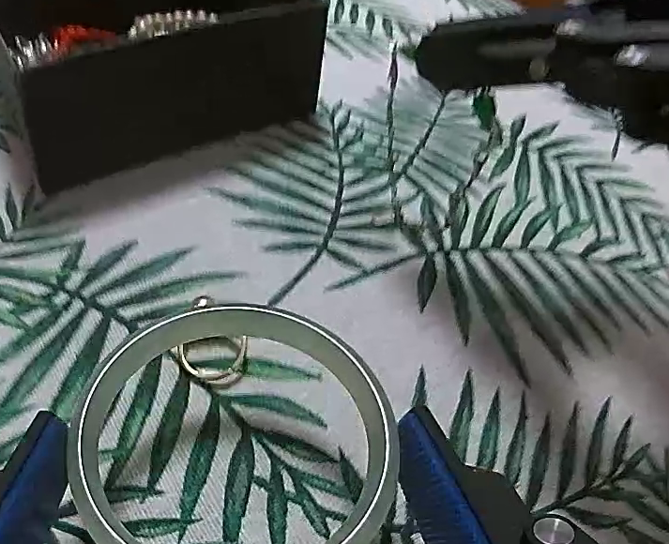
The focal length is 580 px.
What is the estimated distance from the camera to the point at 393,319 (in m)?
0.187

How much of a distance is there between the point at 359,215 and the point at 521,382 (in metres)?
0.086

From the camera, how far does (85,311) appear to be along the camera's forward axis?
17.0cm

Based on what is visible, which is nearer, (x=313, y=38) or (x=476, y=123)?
(x=313, y=38)

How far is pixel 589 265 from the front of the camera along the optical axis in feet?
0.723

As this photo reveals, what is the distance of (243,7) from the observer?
0.269m

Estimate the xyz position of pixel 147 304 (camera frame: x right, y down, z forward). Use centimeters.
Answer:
(-5.9, 1.0, 17.6)

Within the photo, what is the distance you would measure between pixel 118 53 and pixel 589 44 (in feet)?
0.485

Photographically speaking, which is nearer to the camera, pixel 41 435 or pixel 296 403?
pixel 41 435

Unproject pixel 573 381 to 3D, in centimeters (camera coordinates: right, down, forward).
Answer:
(8.2, 3.6, 18.1)

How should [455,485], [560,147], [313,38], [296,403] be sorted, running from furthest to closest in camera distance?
[560,147] > [313,38] > [296,403] > [455,485]

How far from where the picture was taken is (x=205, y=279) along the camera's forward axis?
0.186 metres

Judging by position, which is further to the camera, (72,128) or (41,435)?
(72,128)

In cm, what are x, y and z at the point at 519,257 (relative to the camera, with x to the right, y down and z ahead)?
(7.2, -0.6, 21.7)

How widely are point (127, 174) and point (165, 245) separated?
43 mm

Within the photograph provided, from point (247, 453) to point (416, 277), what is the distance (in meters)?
0.087

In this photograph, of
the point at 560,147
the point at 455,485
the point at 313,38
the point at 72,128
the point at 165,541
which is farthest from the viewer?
the point at 560,147

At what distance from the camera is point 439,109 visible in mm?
281

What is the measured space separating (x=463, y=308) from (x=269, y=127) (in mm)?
118

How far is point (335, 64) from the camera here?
0.298 m

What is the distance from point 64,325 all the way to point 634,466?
0.188 m

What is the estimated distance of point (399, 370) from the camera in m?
0.175

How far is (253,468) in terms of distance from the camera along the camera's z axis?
14.6 centimetres
